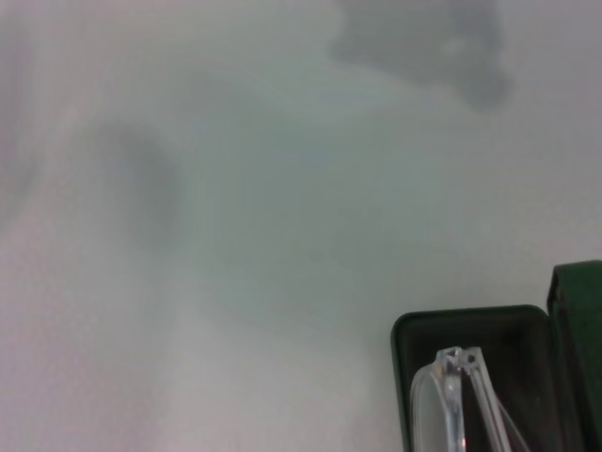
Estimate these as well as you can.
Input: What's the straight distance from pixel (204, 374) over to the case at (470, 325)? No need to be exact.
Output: approx. 115 millimetres
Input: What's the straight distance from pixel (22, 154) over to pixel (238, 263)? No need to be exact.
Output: approx. 122 millimetres
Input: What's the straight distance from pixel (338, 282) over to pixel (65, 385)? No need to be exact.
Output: approx. 124 millimetres
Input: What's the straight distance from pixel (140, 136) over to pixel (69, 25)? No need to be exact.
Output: approx. 82 millimetres
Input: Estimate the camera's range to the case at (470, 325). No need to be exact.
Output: approx. 241 millimetres
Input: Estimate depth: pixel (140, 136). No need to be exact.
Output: approx. 285 millimetres
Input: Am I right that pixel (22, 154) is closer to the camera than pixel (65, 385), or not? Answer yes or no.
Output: no
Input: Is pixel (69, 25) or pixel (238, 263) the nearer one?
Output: pixel (238, 263)
